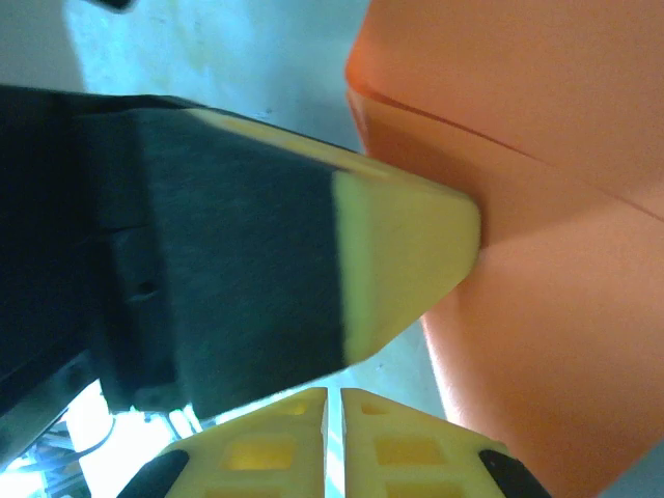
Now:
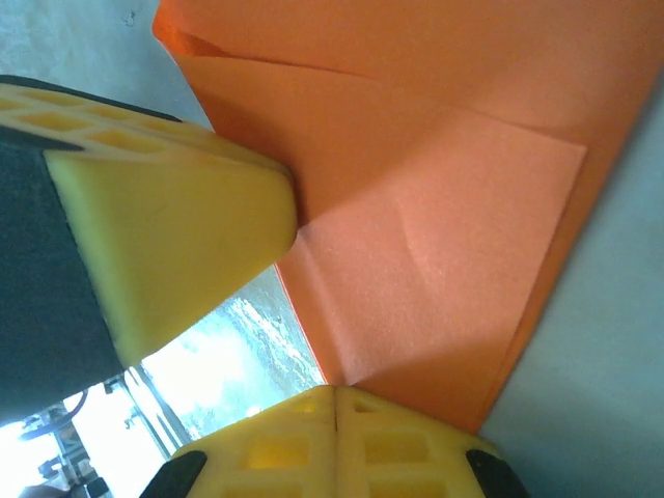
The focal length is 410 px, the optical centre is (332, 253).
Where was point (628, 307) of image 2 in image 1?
out of view
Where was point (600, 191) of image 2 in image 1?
out of view
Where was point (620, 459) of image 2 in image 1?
out of view
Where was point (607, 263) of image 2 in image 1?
out of view
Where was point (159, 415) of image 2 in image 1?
hidden
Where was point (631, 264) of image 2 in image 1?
out of view
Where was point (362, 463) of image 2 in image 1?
on the gripper
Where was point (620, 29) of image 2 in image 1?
out of view
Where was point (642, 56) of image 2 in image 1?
out of view
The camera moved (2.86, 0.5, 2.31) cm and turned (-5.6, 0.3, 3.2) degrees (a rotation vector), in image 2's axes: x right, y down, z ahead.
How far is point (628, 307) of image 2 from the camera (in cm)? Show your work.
Same point in image 1: out of view, so can't triangulate
Depth by eye ≈ 4.6 cm
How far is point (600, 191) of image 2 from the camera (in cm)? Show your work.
Same point in image 1: out of view, so can't triangulate
Depth by eye ≈ 4.5 cm
